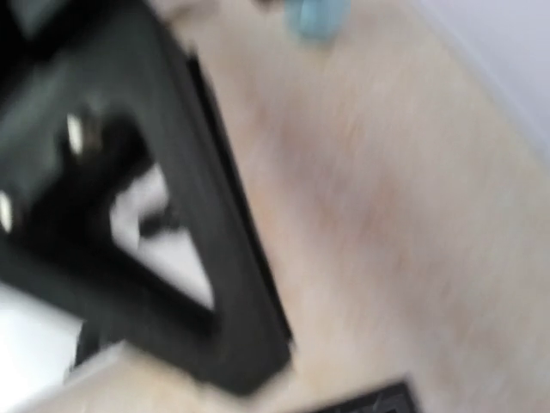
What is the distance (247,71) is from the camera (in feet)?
1.548

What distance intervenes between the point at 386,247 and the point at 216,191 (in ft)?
1.050

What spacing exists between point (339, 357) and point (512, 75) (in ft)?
1.340

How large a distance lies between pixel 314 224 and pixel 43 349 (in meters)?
0.241

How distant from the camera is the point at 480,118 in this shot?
1.562ft

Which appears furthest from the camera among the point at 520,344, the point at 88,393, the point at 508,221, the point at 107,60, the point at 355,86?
the point at 355,86

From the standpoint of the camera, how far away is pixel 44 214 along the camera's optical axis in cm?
8.4

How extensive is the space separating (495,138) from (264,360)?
0.470 m

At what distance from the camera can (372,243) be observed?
1.232 feet

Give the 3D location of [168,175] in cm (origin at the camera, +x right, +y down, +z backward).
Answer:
(-1.7, -0.5, -7.4)

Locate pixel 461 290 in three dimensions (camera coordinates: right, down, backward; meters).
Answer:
(0.165, 0.072, -0.360)

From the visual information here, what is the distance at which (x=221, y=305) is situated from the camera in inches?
3.18

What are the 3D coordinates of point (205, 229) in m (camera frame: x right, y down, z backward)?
(-0.012, 0.004, -0.078)

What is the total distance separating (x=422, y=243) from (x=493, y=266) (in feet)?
0.239

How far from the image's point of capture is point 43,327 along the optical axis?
0.992 feet

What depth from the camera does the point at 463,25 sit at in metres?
0.534

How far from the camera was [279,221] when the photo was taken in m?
0.377

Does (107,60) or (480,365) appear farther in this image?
(480,365)

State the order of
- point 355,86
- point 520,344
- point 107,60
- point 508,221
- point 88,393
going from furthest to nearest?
point 355,86, point 508,221, point 520,344, point 88,393, point 107,60

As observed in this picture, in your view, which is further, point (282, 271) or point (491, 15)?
point (491, 15)

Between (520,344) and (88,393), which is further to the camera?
(520,344)

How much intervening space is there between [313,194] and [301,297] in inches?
3.92

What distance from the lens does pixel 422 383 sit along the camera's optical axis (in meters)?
0.315
